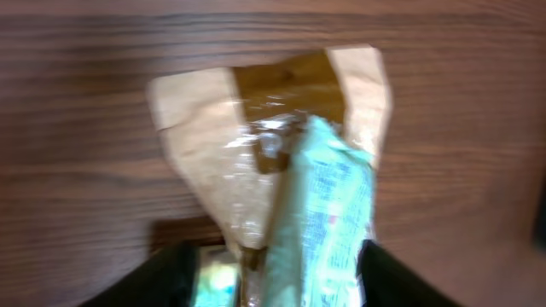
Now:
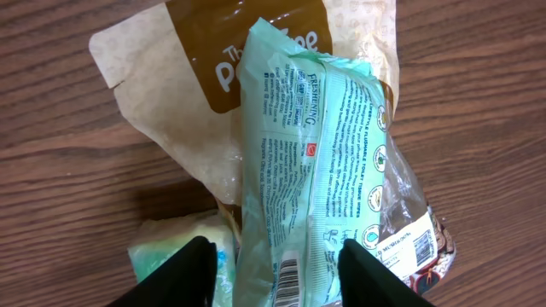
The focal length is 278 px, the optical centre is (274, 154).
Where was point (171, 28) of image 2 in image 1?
[235, 92]
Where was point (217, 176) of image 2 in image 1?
[246, 224]
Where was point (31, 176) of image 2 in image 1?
[54, 194]
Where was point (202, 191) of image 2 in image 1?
[212, 227]
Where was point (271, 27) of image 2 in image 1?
[326, 126]
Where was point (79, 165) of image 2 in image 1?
[107, 191]
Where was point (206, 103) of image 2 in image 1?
[252, 164]
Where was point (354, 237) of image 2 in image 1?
[343, 285]
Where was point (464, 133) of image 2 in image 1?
[405, 205]
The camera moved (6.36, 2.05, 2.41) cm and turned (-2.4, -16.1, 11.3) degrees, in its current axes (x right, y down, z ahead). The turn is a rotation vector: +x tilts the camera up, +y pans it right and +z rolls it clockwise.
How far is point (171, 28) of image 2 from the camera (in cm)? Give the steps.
In image 1: (235, 92)
Lens distortion: small
With the camera's turn undone = (235, 92) rotated by (2.4, 16.1, -11.3) degrees = (300, 81)
Disparity in x = 300 − 171 = 129 px
Pixels from centre = 300 − 274 = 26 px
Depth = (focal length × move right − pixels from centre × move ahead) / disparity = (278 × 6.36 − 26 × 2.41) / 129 = (1768.08 − 62.66) / 129 = 1705.42 / 129 = 13.2 cm
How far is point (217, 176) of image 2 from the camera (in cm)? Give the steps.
In image 1: (246, 224)
Lens distortion: small
With the camera's turn undone = (246, 224) rotated by (2.4, 16.1, -11.3) degrees = (338, 209)
Disparity in x = 338 − 217 = 121 px
Pixels from centre = 338 − 274 = 64 px
Depth = (focal length × move right − pixels from centre × move ahead) / disparity = (278 × 6.36 − 64 × 2.41) / 121 = (1768.08 − 154.24) / 121 = 1613.84 / 121 = 13.3 cm
